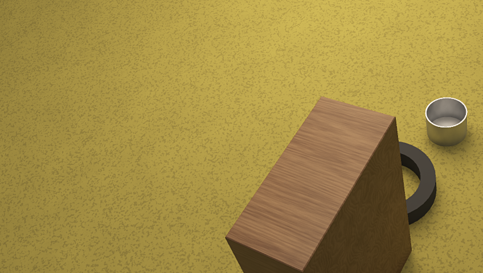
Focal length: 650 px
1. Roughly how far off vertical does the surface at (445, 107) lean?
~0 degrees
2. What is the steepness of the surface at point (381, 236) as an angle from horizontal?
~90 degrees
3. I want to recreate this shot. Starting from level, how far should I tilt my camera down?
~47 degrees
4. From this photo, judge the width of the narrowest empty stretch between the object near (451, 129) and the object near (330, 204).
~14.5 centimetres
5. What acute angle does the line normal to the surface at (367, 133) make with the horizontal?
~90 degrees
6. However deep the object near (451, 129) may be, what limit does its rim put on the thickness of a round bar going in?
~4.5 centimetres
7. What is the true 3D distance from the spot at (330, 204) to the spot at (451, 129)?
~31.5 centimetres
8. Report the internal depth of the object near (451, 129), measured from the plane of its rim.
~3.4 centimetres
